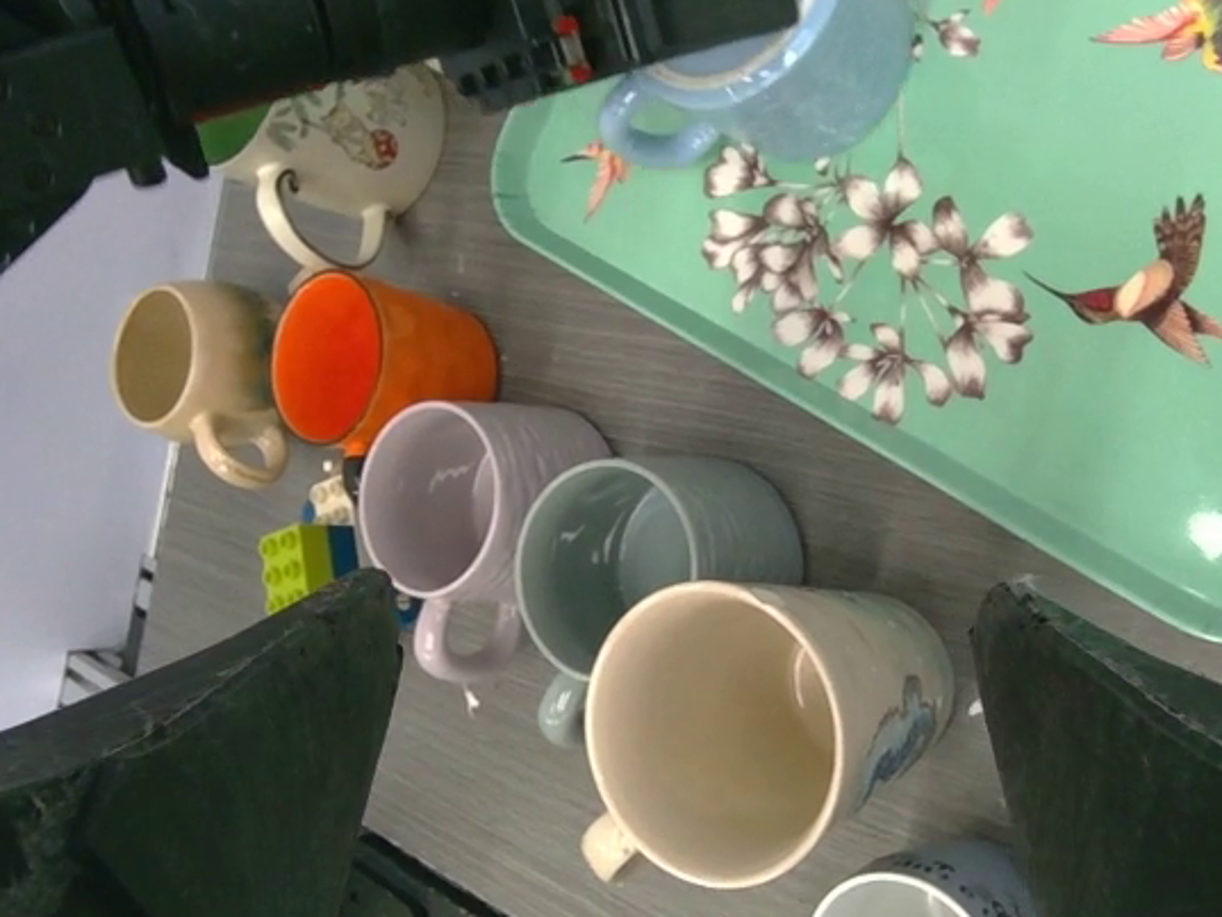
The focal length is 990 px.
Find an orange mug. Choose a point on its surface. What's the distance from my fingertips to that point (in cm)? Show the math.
Where the fingertips would meet: at (682, 602), depth ≈ 14.9 cm
Orange mug: at (383, 351), depth ≈ 46.6 cm
Forward = object depth − fingertip depth = 46.6 − 14.9 = 31.7 cm
Right of the fingertips ≈ -14.8 cm
Down from the fingertips ≈ -8.0 cm
Distance = √(forward² + right² + down²) = √(31.7² + (-14.8)² + (-8.0)²) = 35.9 cm
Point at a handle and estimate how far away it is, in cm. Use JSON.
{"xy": [656, 151], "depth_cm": 46.1}
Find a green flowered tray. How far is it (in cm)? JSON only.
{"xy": [1207, 424], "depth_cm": 35.6}
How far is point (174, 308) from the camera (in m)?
0.56
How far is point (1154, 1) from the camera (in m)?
0.37
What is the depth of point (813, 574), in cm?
43.8
